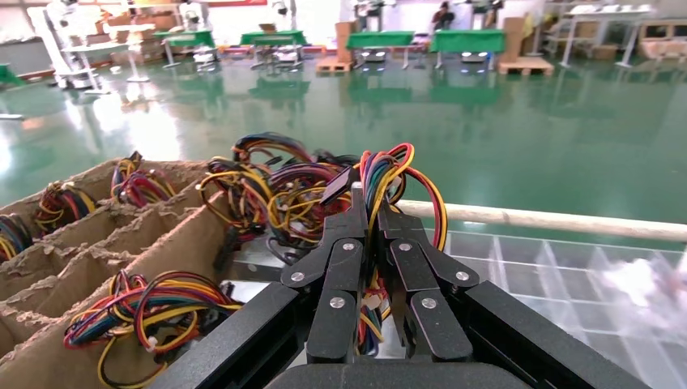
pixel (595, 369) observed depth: 71 mm.
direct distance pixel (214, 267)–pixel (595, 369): 372 mm.
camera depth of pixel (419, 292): 94 mm.
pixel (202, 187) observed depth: 391 mm.
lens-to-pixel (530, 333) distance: 81 mm.
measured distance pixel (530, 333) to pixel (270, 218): 326 mm.
